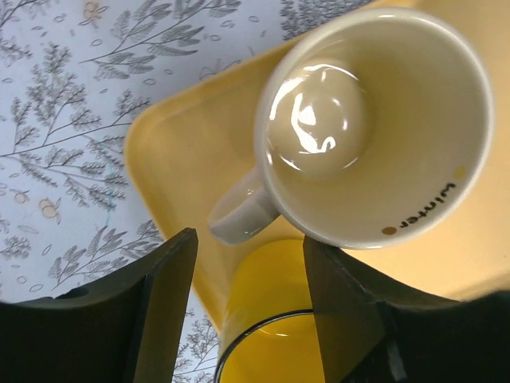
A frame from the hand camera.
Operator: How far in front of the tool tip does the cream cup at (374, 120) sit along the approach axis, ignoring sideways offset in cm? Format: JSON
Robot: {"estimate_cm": 4.6}
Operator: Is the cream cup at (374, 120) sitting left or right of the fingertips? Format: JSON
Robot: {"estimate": "right"}
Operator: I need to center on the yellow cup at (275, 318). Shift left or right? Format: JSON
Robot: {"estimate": "right"}
